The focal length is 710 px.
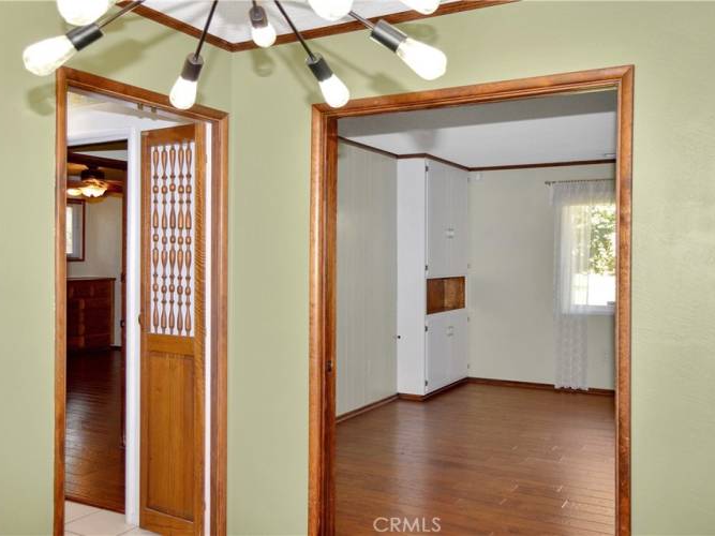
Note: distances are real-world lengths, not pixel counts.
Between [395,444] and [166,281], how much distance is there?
2.53 m

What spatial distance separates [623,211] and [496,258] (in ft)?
18.1

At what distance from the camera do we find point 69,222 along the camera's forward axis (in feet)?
31.8

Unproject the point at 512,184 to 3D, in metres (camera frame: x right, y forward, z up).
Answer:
(1.71, 7.96, 0.92)

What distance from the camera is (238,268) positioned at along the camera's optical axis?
339 centimetres

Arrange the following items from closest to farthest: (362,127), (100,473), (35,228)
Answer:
(35,228) → (100,473) → (362,127)

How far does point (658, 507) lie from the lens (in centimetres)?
255

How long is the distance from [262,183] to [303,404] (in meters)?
1.04

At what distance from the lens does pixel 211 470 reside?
338 centimetres

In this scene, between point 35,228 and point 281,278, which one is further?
point 281,278

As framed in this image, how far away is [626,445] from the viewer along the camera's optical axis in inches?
102

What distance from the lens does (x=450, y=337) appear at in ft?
25.1

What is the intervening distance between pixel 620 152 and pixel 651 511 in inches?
50.4

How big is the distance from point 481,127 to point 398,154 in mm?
1666

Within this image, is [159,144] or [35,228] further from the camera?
[159,144]

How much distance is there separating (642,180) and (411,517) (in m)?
2.31

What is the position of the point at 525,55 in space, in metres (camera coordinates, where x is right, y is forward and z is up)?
(0.64, 2.77, 0.82)

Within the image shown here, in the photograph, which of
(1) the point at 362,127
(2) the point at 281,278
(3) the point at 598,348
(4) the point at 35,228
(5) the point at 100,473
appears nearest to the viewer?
(4) the point at 35,228

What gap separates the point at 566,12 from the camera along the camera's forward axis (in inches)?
106

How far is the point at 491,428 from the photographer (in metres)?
6.01

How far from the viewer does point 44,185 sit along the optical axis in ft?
8.11

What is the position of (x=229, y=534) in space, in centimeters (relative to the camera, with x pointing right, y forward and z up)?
(-61, 341, -128)

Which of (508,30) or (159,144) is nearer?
(508,30)
